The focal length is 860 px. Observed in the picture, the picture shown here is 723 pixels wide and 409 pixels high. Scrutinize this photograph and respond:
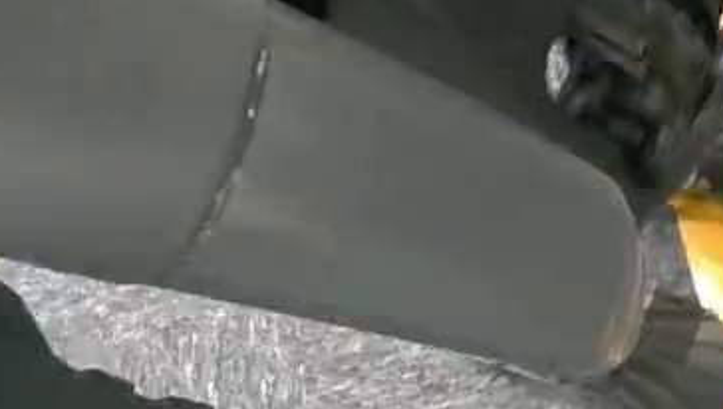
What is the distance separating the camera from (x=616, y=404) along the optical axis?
66.4 centimetres

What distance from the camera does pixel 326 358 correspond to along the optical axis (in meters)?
0.79

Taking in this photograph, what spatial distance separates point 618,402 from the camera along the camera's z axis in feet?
2.18

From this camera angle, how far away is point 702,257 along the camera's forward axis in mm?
675

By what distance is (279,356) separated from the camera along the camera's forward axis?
2.637 ft

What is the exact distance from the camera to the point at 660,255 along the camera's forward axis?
69.3 cm
